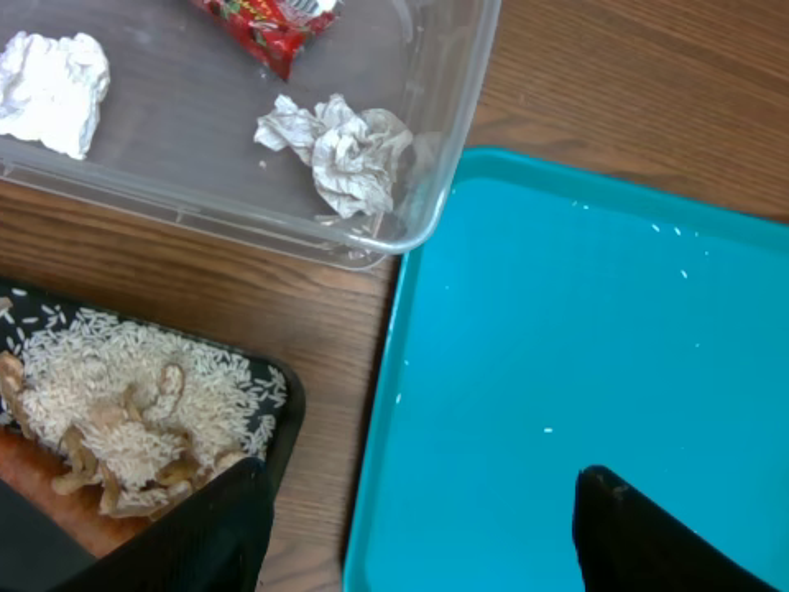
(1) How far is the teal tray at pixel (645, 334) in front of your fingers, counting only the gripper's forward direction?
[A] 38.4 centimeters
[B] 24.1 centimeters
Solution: B
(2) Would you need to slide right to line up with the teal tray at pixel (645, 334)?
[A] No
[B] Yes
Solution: B
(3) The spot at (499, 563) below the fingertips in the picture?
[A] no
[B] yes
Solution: B
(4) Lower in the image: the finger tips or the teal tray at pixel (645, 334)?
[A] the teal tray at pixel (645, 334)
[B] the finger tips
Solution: B
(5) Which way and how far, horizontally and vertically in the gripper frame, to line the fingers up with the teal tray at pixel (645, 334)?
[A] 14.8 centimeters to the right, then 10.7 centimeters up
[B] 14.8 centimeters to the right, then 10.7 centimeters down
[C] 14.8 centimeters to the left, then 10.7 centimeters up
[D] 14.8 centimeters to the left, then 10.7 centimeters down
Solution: B
